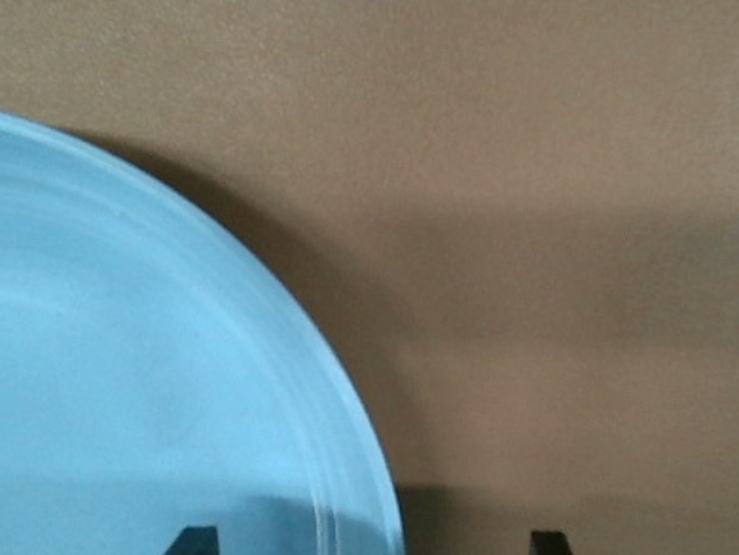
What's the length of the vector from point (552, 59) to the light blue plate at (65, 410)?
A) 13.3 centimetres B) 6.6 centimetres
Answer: A
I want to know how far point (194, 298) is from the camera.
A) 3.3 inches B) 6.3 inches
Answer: B
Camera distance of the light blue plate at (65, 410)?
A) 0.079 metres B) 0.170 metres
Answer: B
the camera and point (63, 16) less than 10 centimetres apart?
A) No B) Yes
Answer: A
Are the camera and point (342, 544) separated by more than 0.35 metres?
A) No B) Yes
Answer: A
